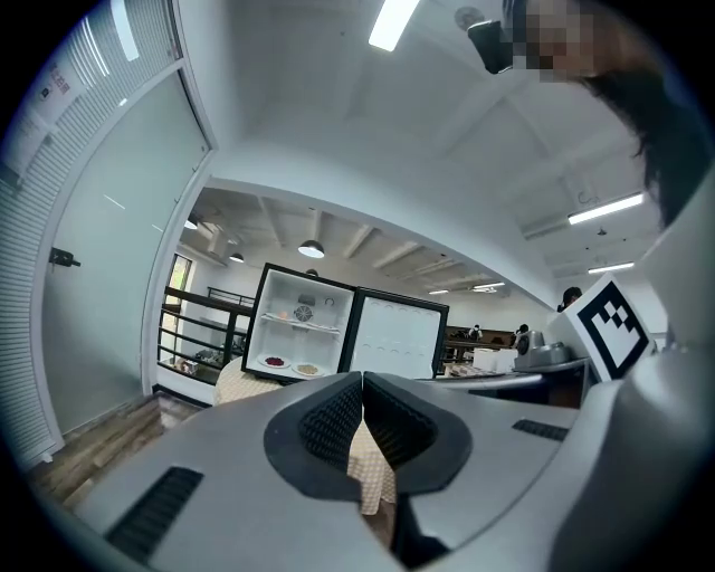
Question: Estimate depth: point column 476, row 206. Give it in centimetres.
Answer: 229.1

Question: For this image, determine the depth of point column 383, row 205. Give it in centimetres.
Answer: 177.1

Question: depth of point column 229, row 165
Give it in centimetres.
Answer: 129.9

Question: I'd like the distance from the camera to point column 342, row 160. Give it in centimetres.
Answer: 170.0

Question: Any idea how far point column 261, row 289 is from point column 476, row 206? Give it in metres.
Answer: 3.152

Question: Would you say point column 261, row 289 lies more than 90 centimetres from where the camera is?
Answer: no

